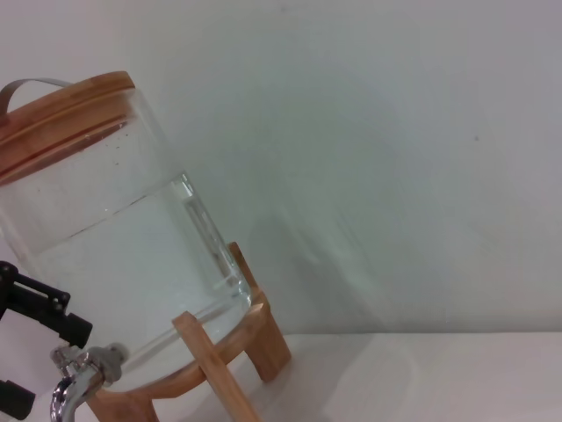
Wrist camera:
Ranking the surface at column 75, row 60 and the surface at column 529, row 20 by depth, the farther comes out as the surface at column 75, row 60.
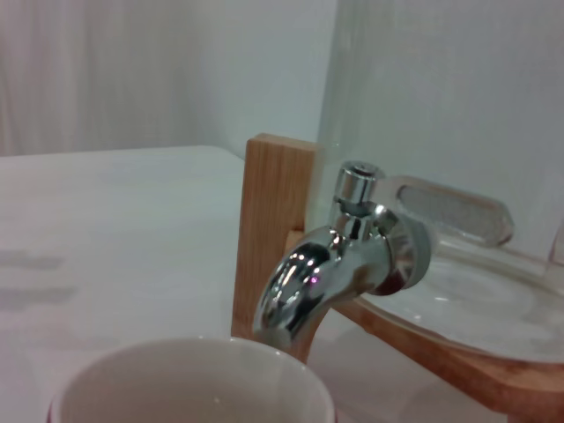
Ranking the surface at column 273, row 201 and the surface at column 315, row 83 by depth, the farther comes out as the surface at column 315, row 83.
